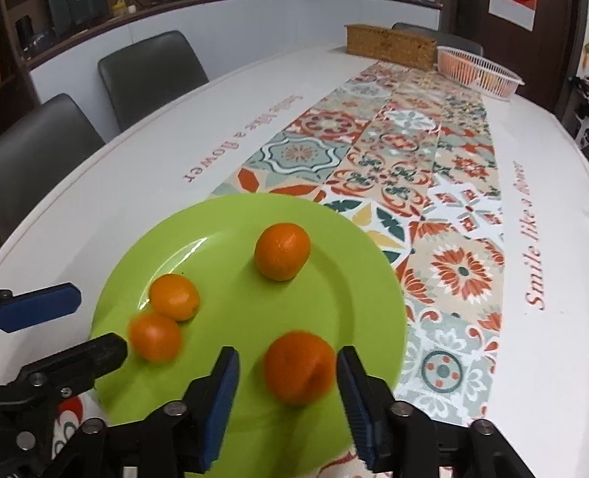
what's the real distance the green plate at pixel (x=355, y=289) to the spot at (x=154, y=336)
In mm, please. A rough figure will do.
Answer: 133 mm
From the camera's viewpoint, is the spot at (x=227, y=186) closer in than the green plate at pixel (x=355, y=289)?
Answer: nope
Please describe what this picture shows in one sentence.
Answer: A robotic gripper is positioned over a green plate holding several round orange fruits, on a white table decorated with a patterned tile-style strip.
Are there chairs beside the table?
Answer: Yes, there are dark chairs beside the table.
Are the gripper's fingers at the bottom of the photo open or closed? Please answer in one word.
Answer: Open
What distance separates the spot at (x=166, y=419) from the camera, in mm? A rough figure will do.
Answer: 63 mm
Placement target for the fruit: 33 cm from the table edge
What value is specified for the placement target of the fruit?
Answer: 33 cm
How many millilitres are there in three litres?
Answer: 3,000 millilitres
